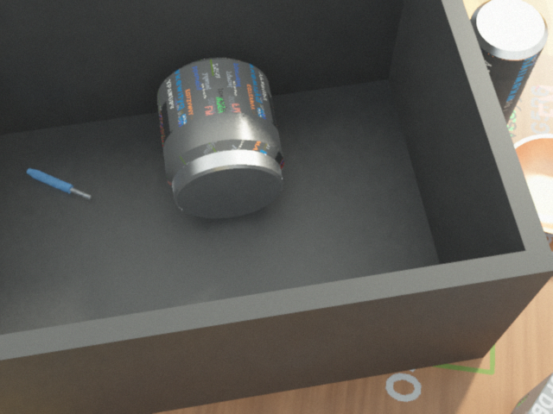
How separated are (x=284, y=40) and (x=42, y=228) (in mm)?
236

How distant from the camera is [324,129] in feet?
2.120

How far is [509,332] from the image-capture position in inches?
22.50

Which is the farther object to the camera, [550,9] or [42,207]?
[550,9]

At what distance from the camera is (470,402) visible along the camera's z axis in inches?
21.63

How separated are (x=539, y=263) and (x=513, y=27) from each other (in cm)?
19.1

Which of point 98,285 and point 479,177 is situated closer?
point 479,177

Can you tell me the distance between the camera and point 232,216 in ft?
1.979

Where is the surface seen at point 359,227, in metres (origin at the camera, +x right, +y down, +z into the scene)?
(0.064, 0.016, 0.607)

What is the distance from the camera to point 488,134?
1.471 ft

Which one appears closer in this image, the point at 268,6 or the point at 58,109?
the point at 268,6

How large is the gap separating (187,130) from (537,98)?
306 millimetres

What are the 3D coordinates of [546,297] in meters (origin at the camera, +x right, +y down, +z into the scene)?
(0.201, 0.067, 0.583)

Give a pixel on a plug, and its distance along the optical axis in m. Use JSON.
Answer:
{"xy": [56, 183], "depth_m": 0.618}

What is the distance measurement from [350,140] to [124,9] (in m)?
0.210

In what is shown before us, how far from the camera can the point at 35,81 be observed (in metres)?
0.592

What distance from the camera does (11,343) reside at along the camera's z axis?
15.57 inches

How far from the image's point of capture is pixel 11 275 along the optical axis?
59.1cm
